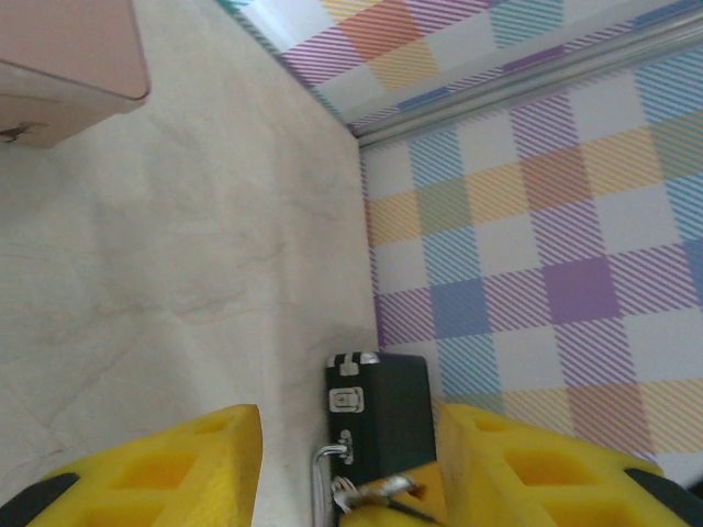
Q: Along the approach direction, how far must the gripper still advance to reach the bent metal bar at (320, 474)?
A: 24.4 cm.
Q: To point my fingers straight at the bent metal bar at (320, 474), up or down in my image?
A: Down.
Q: Which way is the bent metal bar at (320, 474) from the fingertips, left or right, and how far?
A: Left by 2.7 cm.
